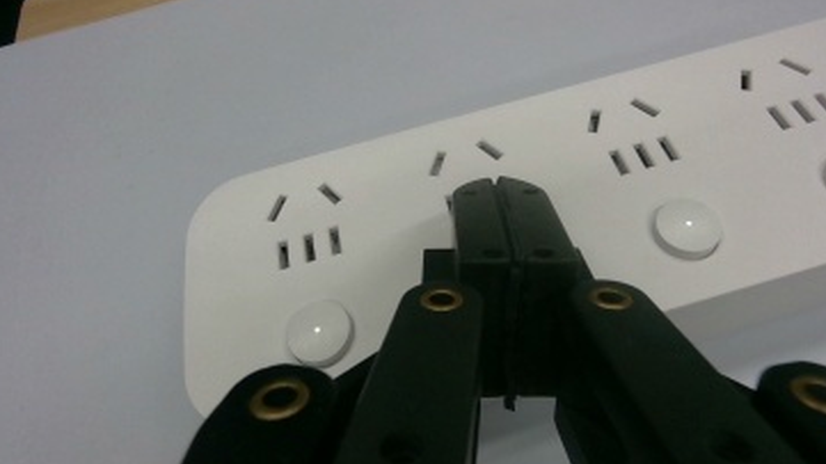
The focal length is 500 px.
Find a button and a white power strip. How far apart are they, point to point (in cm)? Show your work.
Button: pixel (687, 229), depth ≈ 10.9 cm
White power strip: pixel (737, 163), depth ≈ 11.8 cm
Offset in the image plane ≈ 2.3 cm
Depth offset = 11.8 - 10.9 = 0.9 cm
Distance = √(offset in the image plane² + depth offset²) = √(2.3² + 0.9²) = 2.5 cm
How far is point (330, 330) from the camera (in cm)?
10.5
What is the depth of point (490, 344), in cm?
8.7
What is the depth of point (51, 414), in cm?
13.9
